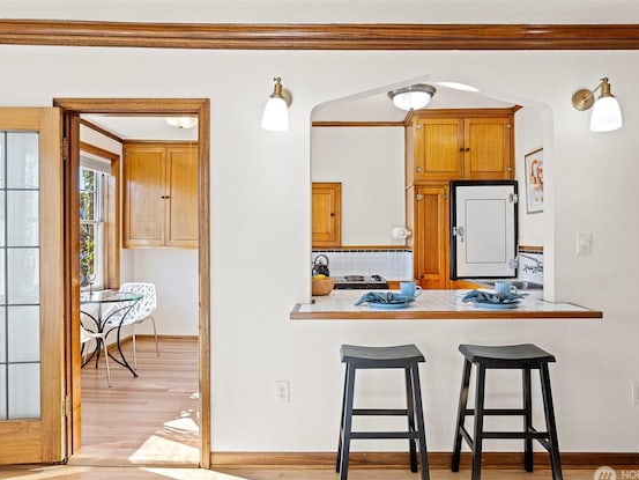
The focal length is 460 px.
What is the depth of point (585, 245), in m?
2.590
